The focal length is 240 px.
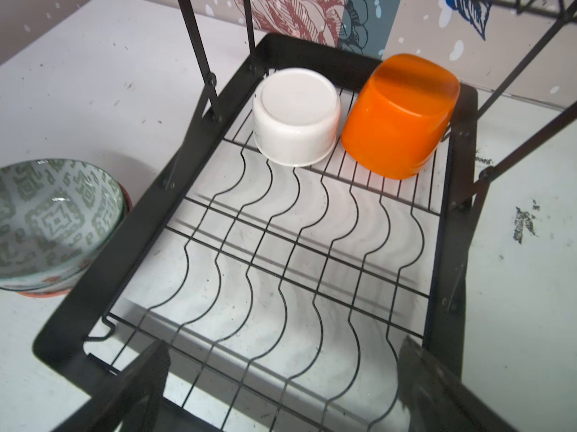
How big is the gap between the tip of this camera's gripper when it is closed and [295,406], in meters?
0.161

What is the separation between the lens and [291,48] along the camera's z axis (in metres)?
0.340

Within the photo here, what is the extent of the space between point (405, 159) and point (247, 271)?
0.665ft

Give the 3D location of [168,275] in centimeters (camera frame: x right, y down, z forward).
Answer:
(-12.7, 5.9, 25.5)

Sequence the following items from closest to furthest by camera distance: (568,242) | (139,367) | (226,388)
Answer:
(139,367) → (226,388) → (568,242)

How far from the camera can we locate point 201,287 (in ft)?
0.813

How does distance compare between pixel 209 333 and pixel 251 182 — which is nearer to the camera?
pixel 209 333

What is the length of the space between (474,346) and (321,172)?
229 millimetres

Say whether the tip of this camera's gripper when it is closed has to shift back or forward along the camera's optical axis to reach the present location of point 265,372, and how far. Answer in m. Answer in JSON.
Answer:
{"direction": "forward", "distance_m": 0.127}

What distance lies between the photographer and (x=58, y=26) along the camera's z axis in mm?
454

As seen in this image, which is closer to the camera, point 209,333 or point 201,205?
point 209,333

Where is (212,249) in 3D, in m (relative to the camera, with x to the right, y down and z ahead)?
(-0.082, 0.034, 0.263)

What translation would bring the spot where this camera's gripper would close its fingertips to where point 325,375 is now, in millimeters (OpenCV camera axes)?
(37, 87, 129)

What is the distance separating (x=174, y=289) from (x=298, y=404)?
0.508 ft

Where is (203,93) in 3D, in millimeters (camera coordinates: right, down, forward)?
(-83, -112, 235)

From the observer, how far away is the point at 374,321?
0.245m

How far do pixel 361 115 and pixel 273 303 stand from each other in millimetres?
209

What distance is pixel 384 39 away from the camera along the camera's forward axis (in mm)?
432

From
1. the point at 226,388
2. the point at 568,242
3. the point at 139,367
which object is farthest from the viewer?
the point at 568,242

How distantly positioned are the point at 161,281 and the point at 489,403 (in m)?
0.329

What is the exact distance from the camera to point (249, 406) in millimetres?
214

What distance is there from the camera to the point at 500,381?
0.761 ft

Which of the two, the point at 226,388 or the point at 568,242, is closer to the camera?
the point at 226,388

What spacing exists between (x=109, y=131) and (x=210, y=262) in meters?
0.256

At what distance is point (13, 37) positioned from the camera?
1.472 ft

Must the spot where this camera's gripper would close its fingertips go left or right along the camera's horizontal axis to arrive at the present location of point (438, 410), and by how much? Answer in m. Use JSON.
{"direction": "right", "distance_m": 0.046}

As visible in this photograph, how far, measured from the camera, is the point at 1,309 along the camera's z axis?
0.806 feet
